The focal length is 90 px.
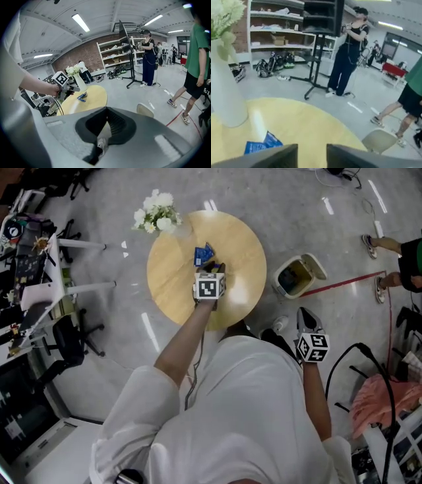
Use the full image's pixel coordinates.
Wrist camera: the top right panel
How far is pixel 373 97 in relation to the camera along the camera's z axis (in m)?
2.088

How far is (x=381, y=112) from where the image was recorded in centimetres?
127.2

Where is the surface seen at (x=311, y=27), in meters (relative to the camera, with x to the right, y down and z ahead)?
(-0.079, -0.964, 1.513)

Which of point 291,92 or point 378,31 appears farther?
point 378,31

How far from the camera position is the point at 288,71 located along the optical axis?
247.1 cm

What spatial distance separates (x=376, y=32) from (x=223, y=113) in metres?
7.392

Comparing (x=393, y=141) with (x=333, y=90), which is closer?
(x=393, y=141)

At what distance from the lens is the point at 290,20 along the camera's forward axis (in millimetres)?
2636

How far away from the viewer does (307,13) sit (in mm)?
1498

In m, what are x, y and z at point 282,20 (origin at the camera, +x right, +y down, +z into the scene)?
(-0.977, -1.956, 2.511)

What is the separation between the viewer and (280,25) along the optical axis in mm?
2543

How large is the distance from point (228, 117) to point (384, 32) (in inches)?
286.98

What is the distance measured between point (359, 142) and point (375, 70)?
591.0cm

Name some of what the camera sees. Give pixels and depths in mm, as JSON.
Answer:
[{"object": "blue trash", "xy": [260, 144], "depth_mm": 171}]

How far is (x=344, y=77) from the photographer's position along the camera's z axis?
170.2 centimetres

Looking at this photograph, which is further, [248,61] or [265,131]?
[248,61]

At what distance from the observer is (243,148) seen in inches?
6.44

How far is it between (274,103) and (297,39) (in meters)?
3.293
